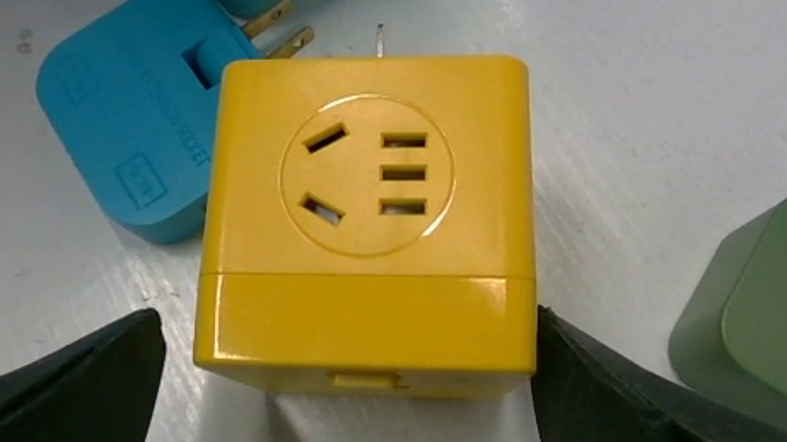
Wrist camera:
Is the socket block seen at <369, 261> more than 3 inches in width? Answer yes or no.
no

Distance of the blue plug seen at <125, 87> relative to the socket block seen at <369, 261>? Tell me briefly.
Roughly 4.0 inches.

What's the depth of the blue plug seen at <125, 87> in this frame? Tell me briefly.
Around 7.0 inches.

